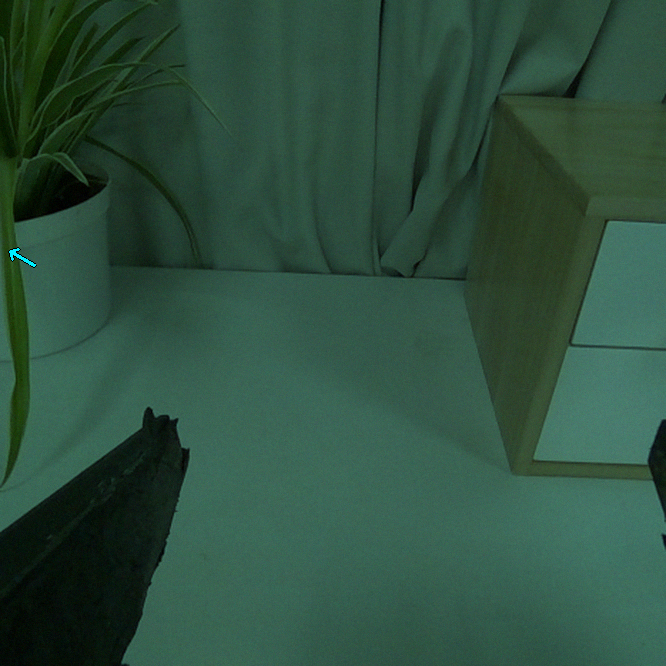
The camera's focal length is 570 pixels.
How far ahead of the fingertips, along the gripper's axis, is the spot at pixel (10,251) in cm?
Around 25.9 centimetres.
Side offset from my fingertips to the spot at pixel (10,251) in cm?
23.1 centimetres to the left.
